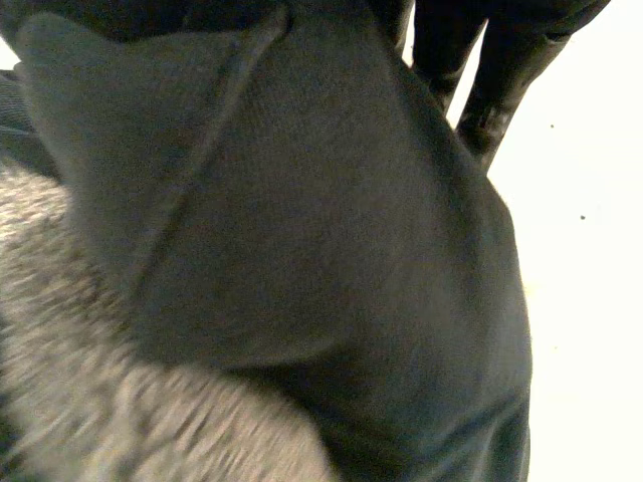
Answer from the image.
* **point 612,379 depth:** 42.9 centimetres
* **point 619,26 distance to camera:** 55.6 centimetres
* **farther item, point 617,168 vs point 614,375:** Point 617,168
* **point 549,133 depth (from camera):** 53.1 centimetres
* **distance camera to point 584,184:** 50.0 centimetres
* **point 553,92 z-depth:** 54.8 centimetres
